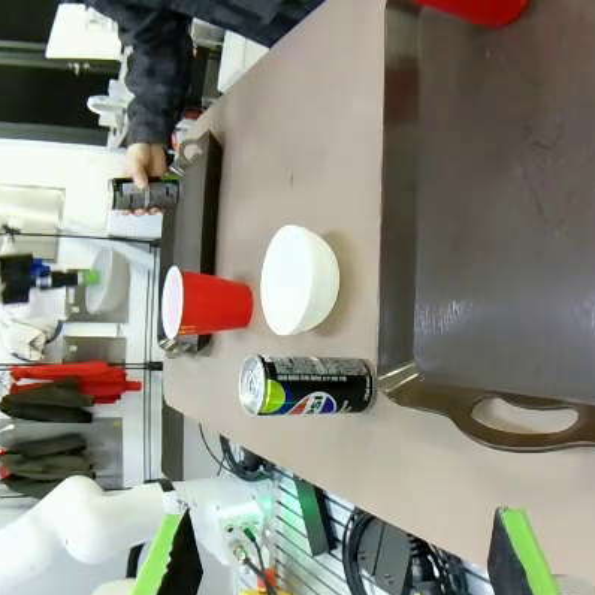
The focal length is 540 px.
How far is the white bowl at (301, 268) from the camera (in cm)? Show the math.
Real size ≈ 10.4 cm
Edge pixels: (299, 227), (299, 332)
Size in pixels = 332 − 227 = 105 px
Distance from the camera = focal length × real size ÷ size in pixels = 540 × 10.4 ÷ 105 = 53.5 cm
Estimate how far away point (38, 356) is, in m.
3.518
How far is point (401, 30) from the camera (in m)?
0.427
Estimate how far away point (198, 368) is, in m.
0.944
